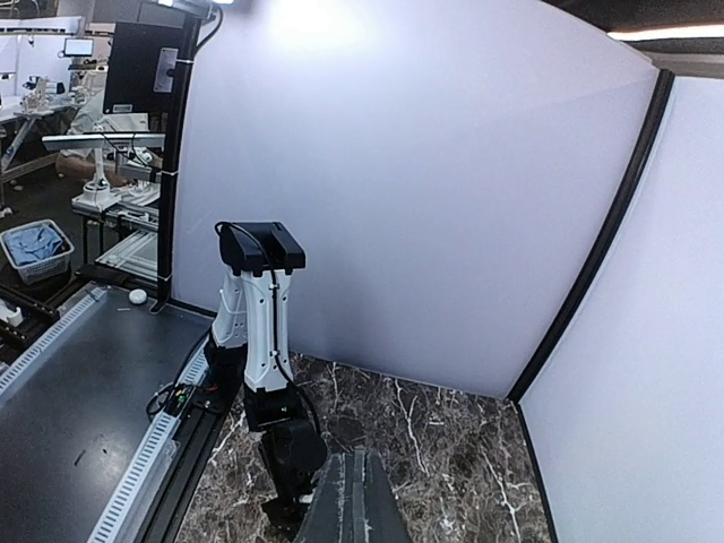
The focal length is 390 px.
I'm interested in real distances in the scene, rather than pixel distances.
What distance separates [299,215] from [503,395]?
767 millimetres

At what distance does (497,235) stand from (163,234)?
786 mm

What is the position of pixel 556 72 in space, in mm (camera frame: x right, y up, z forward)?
(423, 411, 652)

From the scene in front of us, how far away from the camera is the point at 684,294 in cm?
51.7

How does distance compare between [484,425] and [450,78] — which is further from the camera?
[484,425]

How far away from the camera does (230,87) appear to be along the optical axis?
718 millimetres

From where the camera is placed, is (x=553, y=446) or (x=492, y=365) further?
(x=492, y=365)

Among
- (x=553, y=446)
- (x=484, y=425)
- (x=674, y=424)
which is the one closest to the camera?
(x=674, y=424)

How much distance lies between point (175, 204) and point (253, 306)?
477mm

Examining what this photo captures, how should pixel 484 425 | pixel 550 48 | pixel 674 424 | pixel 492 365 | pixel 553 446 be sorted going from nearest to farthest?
pixel 674 424 < pixel 550 48 < pixel 553 446 < pixel 484 425 < pixel 492 365

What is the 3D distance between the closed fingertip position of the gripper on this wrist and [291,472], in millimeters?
489

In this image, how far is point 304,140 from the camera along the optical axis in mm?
763

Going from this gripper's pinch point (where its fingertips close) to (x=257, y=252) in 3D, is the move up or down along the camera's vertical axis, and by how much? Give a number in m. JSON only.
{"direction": "up", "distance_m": 0.078}

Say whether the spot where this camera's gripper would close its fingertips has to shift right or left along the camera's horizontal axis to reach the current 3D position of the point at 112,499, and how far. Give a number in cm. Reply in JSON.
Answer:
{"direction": "left", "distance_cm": 39.1}

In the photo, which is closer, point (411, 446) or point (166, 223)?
point (411, 446)

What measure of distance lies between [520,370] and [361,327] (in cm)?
47.4

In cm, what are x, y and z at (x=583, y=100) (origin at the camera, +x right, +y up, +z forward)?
(49.4, 36.7, 67.0)

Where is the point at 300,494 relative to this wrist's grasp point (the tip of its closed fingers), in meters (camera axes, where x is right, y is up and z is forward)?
(-0.076, -0.276, 0.410)

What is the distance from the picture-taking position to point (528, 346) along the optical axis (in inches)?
37.73

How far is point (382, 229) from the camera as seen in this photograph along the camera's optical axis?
0.839m

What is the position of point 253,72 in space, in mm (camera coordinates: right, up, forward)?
(-199, 406, 703)

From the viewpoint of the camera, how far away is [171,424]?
0.650 metres

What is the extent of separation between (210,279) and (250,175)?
0.295 m

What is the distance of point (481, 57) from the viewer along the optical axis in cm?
65.8

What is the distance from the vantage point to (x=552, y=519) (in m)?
0.653

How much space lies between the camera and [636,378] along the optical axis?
589mm

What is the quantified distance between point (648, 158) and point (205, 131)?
99.8 cm
